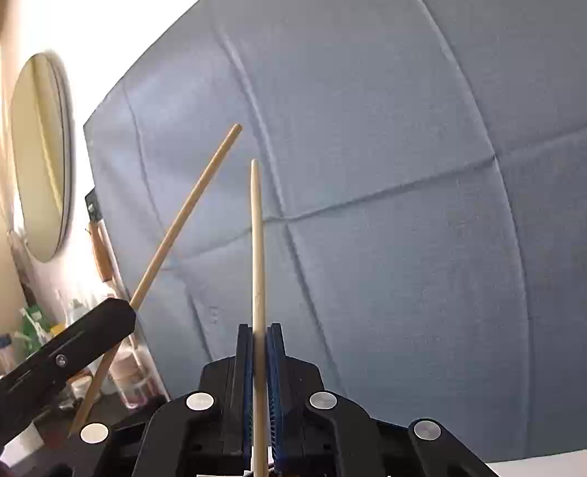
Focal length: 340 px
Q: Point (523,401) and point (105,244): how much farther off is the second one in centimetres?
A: About 32.5 centimetres
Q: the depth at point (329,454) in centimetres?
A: About 6.7 centimetres
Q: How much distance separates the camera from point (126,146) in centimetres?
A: About 47.1 centimetres
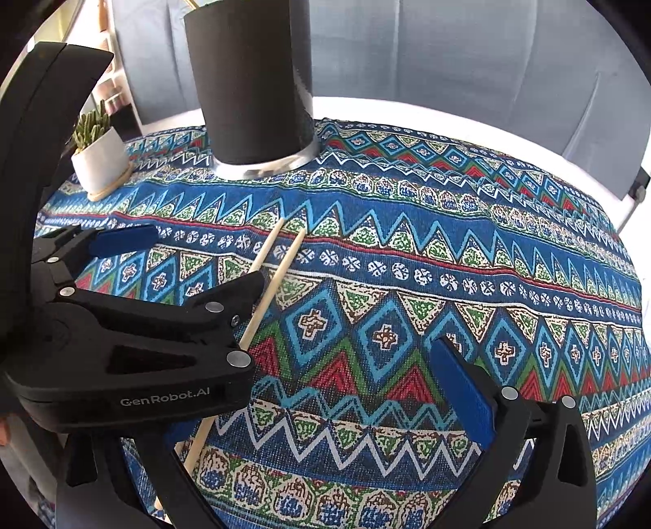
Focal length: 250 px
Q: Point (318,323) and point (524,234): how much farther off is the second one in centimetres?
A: About 3.6 centimetres
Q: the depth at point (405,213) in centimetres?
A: About 17.0 centimetres
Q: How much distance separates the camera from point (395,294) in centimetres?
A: About 13.3 centimetres
